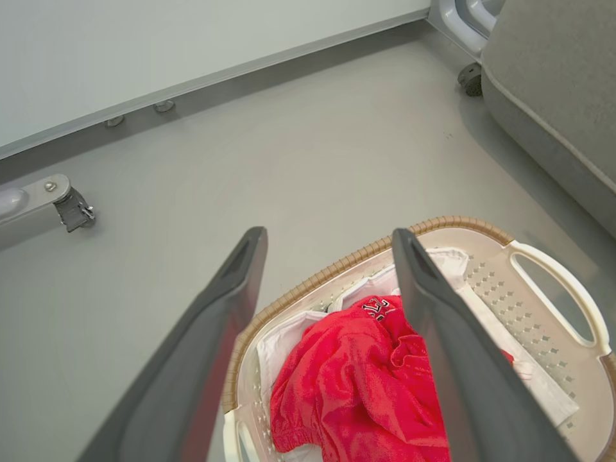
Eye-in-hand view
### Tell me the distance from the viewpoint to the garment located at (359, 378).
About 27.6 cm.

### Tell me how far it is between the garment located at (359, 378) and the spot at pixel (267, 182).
~37.2 cm

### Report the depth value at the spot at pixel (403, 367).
Maybe 28.9 cm.

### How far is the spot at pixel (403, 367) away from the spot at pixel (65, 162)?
Around 69.1 cm, point to point.

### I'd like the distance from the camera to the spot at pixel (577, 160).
39.2 cm.

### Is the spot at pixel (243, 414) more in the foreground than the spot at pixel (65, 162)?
yep

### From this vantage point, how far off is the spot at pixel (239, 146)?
About 59.8 cm.

